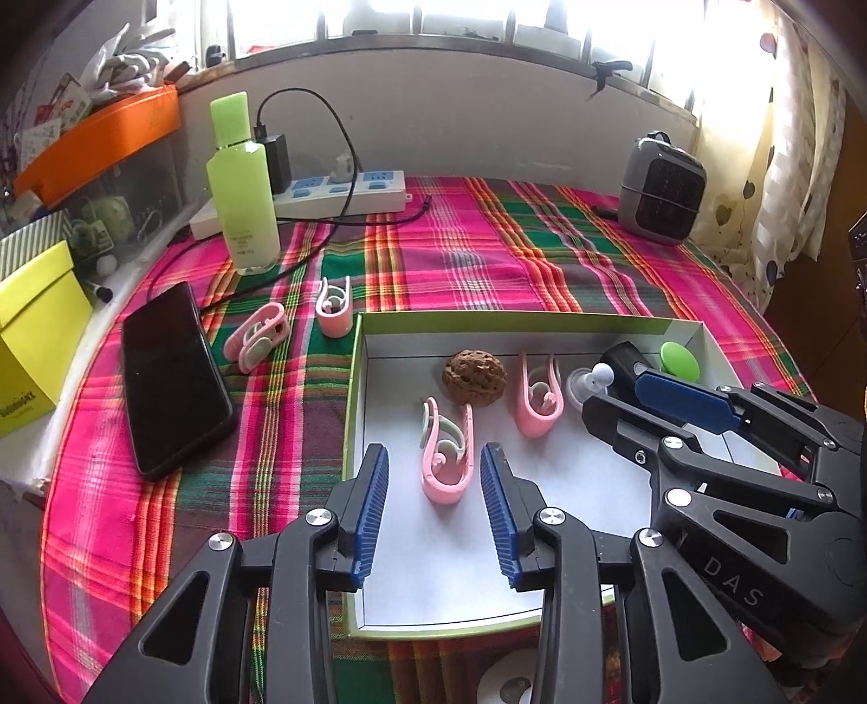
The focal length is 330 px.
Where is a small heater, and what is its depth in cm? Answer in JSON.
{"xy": [661, 190], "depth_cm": 28.6}
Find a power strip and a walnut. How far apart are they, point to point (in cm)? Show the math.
Power strip: pixel (341, 189), depth ~ 30.8 cm
Walnut: pixel (476, 377), depth ~ 15.7 cm
Difference across the image ~ 22.5 cm
Depth difference = 30.8 - 15.7 = 15.1 cm
Total distance = sqrt(difference across the image**2 + depth difference**2) = sqrt(22.5**2 + 15.1**2) = 27.1 cm
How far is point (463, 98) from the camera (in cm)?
37.8
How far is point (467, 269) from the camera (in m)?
0.252
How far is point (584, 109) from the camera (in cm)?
38.8
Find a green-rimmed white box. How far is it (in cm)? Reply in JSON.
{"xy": [355, 379], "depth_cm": 14.8}
